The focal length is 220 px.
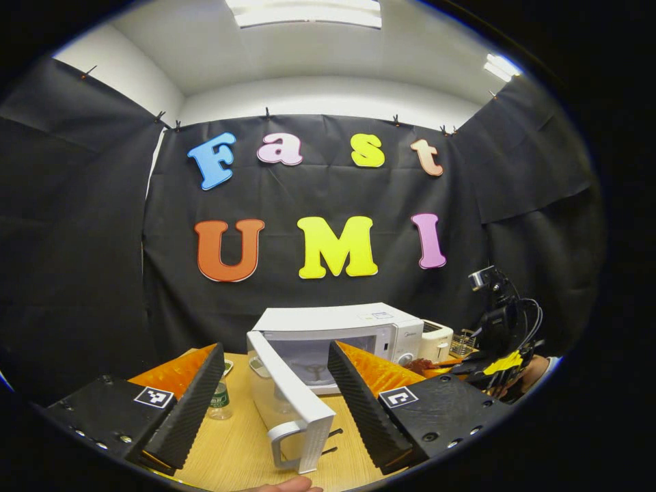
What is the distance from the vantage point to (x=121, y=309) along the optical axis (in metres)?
0.571

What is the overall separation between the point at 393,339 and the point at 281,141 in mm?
1047

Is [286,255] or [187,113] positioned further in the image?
[187,113]

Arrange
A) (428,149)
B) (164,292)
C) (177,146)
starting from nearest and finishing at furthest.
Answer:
(164,292)
(177,146)
(428,149)

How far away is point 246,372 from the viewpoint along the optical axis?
546 mm

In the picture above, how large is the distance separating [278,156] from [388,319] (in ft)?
2.930

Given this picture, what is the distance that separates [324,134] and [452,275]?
1017mm

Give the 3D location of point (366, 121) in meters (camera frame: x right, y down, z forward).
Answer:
(0.268, -0.813, 1.072)

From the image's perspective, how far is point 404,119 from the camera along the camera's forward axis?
1.156 meters

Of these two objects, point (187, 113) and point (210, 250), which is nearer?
point (210, 250)

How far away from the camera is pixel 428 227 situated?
37.61 inches

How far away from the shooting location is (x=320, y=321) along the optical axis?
0.504m

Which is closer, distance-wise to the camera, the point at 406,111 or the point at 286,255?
the point at 286,255

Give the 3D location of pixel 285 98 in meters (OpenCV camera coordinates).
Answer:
(-0.215, -1.132, 1.132)

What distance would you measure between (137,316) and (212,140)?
1076mm

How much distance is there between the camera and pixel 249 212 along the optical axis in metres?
0.872

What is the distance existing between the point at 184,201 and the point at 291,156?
56.6 cm

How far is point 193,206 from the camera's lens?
0.837 metres

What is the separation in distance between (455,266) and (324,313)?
0.731 metres

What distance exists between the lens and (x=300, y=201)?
0.917 metres

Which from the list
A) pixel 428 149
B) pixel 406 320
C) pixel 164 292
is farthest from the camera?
pixel 428 149

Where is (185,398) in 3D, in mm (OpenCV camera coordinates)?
(-55, 75, 55)

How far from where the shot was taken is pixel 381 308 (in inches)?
25.00
